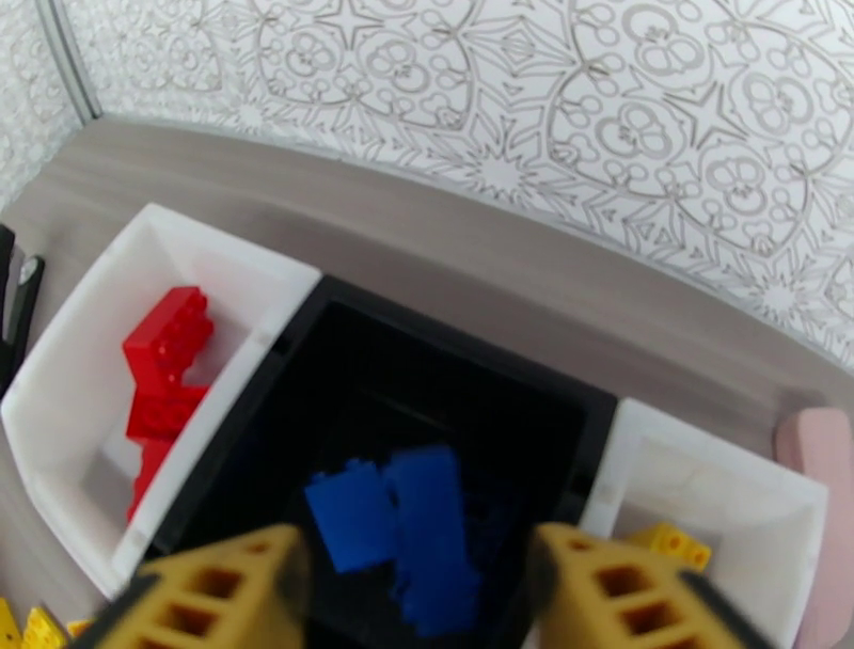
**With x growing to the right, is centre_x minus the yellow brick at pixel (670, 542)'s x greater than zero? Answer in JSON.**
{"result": "no"}

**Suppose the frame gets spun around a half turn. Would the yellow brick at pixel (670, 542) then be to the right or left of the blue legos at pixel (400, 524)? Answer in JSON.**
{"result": "left"}

